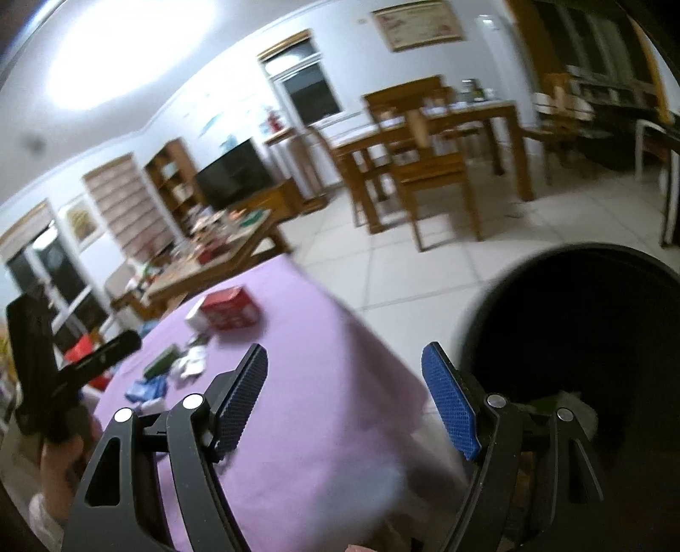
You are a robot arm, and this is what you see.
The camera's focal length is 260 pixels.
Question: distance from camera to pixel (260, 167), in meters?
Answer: 3.145 meters.

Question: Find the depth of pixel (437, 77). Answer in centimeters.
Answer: 92.1 centimeters.

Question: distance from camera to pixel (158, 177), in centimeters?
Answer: 345.6 centimeters.

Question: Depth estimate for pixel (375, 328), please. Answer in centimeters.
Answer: 130.5 centimeters.

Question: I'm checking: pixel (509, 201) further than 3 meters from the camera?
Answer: No.

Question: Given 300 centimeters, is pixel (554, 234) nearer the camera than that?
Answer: Yes.

